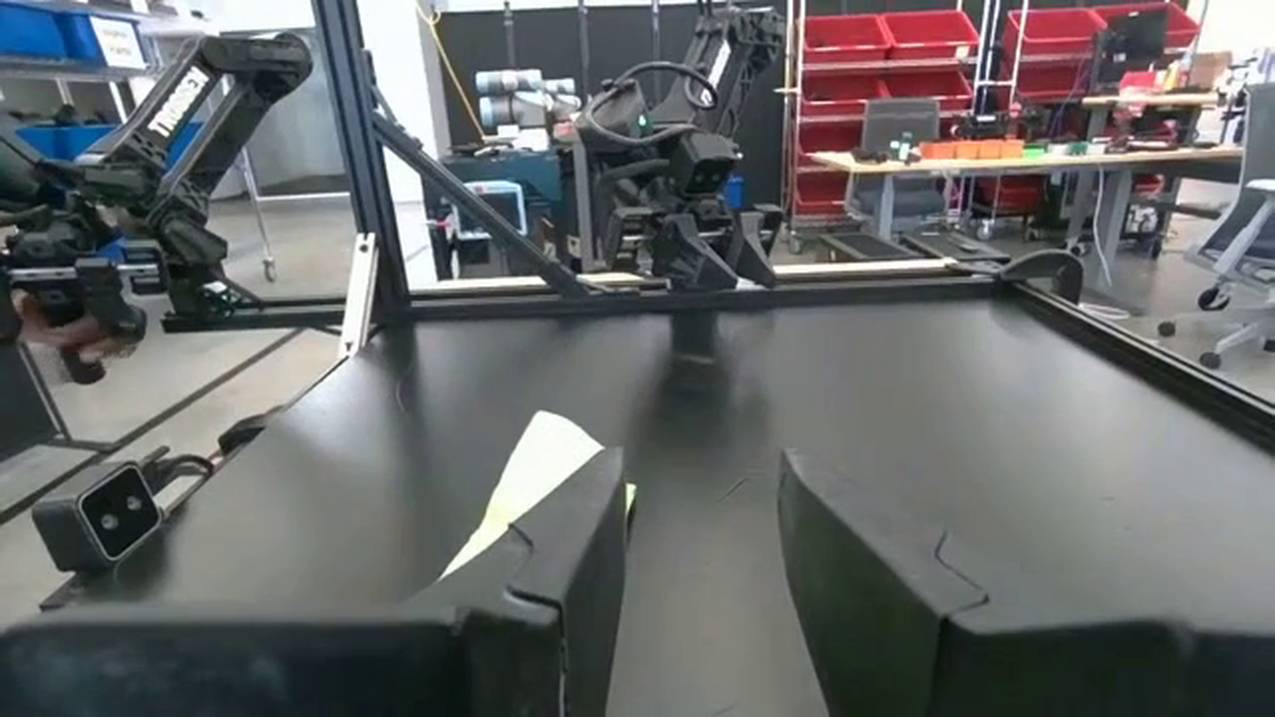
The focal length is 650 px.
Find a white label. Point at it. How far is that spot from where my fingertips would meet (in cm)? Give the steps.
Where the fingertips would meet: pixel (700, 472), depth ≈ 10.9 cm
White label: pixel (196, 78), depth ≈ 72.7 cm
Ahead = object depth − fingertip depth = 72.7 − 10.9 = 61.8 cm
Right of the fingertips ≈ -51.2 cm
Down from the fingertips ≈ -34.0 cm
Straight-line distance = √(ahead² + right² + down²) = √(61.8² + (-51.2)² + (-34.0)²) = 87.2 cm
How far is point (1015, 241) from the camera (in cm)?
352.0
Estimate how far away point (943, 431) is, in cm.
47.7
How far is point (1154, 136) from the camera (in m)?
2.982
